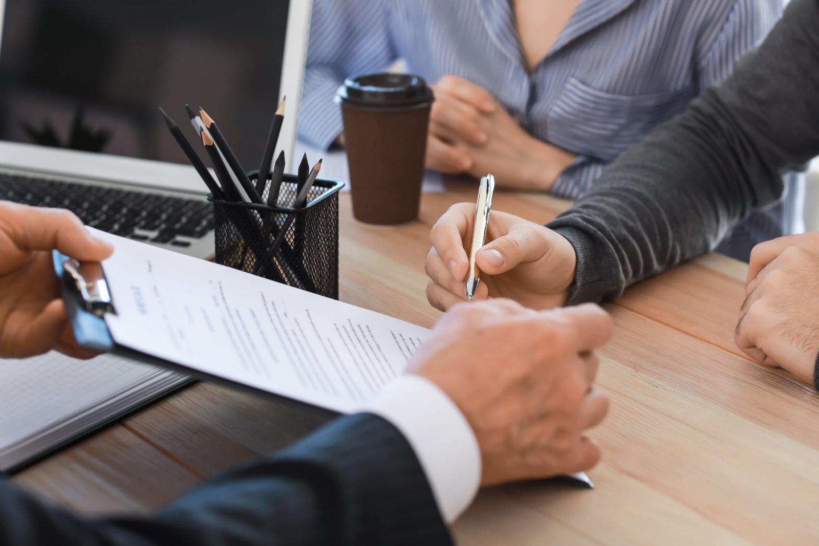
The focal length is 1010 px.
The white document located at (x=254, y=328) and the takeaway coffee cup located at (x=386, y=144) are 0.344 m apart.
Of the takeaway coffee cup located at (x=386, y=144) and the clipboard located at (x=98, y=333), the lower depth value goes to the clipboard.
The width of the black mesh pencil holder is 0.077 m.
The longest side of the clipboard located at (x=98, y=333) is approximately 0.328 m.
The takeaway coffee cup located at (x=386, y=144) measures 0.075 m across.
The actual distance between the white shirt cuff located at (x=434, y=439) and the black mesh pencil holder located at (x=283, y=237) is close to 0.236 m.
